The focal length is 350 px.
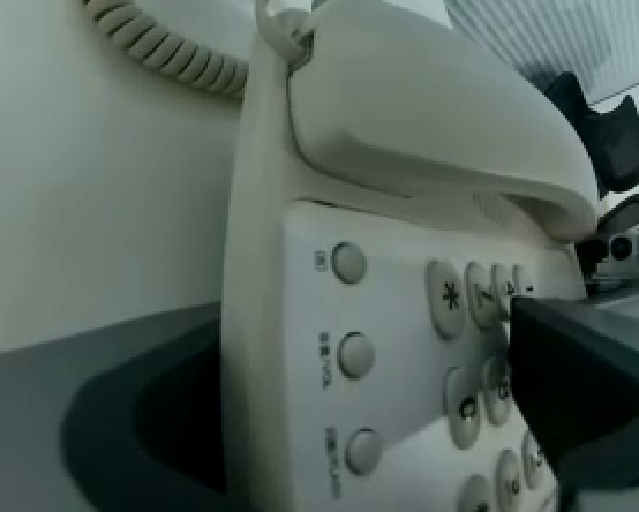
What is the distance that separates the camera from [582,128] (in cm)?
68.2

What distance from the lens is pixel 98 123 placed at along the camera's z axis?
106mm

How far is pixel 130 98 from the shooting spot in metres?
0.113

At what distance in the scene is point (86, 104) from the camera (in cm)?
10.3

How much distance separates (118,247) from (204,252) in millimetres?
29

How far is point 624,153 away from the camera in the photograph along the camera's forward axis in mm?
685

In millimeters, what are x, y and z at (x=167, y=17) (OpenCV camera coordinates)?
(-70, -94, 123)

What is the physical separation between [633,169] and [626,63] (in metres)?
0.312

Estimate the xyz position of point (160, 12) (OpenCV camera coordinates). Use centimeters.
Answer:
(-7.3, -9.5, 12.1)

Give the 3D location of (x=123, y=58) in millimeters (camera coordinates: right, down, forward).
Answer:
(-76, -66, 111)

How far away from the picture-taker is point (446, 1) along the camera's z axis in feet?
1.483

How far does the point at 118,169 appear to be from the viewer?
0.363 feet

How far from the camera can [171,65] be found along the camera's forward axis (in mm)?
117

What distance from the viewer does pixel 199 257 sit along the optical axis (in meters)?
0.127
